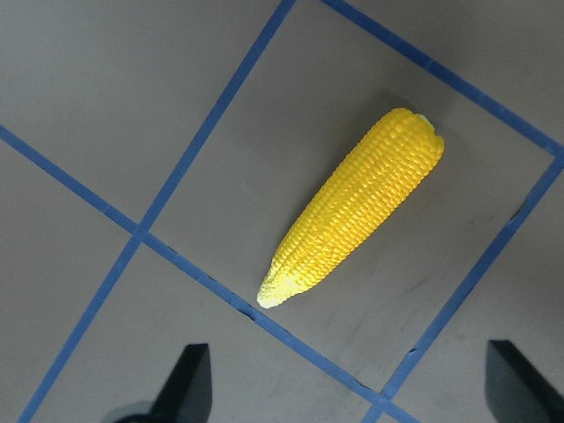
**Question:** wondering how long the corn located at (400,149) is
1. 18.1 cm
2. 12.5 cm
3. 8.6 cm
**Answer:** 1

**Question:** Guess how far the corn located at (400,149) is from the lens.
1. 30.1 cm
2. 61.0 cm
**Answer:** 1

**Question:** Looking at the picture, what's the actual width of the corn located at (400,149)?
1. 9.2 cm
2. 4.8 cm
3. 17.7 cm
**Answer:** 2

